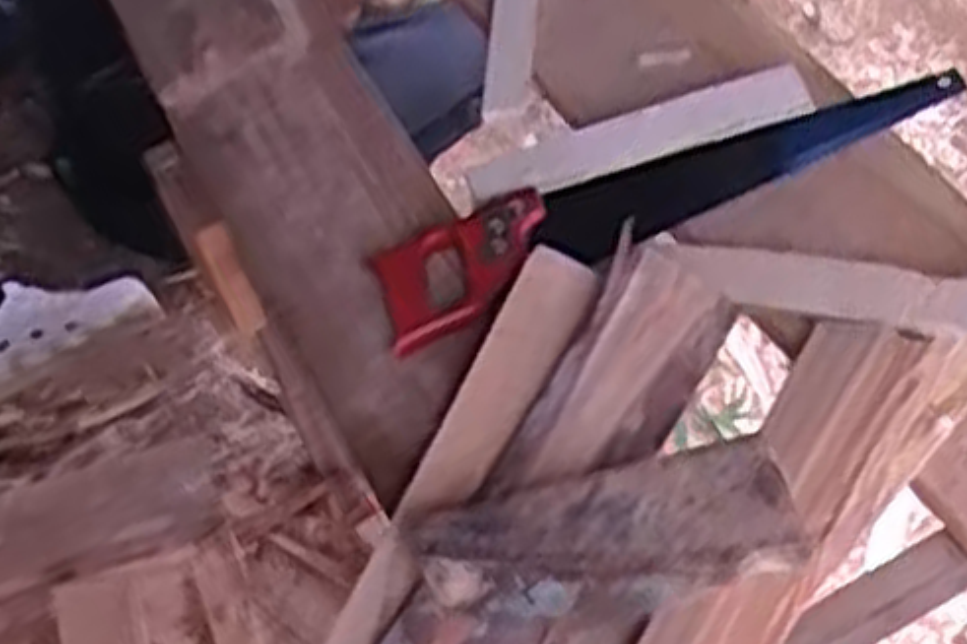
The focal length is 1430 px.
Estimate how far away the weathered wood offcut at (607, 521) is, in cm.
86.3
